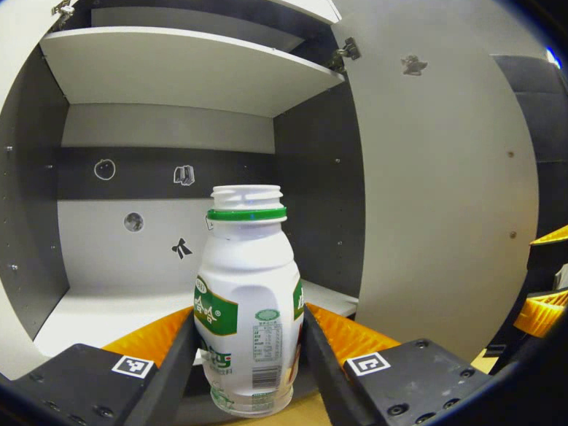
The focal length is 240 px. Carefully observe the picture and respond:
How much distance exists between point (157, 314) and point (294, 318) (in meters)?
0.313

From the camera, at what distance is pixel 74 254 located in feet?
1.057

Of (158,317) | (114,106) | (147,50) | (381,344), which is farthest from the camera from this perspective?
(114,106)

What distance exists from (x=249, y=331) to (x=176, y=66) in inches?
16.10

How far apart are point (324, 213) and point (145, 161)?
1.251ft

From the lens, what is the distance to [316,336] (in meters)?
0.108

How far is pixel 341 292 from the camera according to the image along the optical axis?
16.53 inches

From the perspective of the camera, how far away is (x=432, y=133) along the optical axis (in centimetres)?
24.8

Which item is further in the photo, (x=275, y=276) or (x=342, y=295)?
(x=342, y=295)

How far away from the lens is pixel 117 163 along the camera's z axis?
1.210ft

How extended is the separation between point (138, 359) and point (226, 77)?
44.9 cm

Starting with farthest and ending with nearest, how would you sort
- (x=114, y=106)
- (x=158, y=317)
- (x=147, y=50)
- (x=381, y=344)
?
(x=114, y=106) > (x=158, y=317) > (x=147, y=50) > (x=381, y=344)

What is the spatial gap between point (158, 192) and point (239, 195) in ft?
1.308

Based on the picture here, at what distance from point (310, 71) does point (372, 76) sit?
0.109 meters

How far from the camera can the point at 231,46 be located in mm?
249

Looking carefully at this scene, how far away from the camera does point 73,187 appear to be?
31.6 cm

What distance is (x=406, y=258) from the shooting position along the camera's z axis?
0.297m

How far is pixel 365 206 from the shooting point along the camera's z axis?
0.357m

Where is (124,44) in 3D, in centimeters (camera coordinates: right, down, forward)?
(-20.9, -26.5, 18.2)

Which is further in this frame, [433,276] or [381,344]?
[433,276]

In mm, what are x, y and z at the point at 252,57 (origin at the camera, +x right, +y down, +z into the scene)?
(-38, -274, 286)

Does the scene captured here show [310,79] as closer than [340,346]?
No

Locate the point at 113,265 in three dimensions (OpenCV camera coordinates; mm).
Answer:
(-341, 132, 373)
